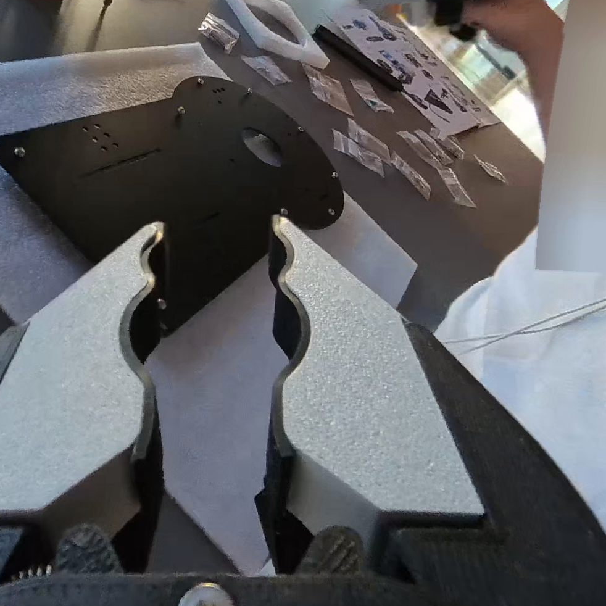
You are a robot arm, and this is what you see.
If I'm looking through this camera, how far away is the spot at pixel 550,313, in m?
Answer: 0.294 m
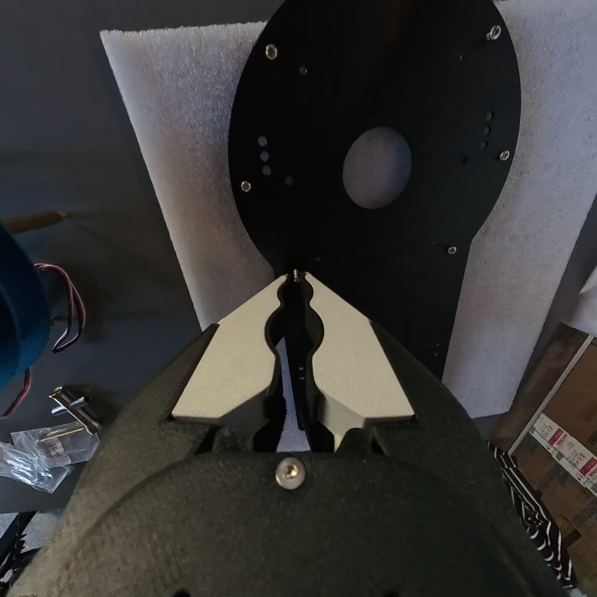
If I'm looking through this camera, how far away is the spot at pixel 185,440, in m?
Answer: 0.059 m
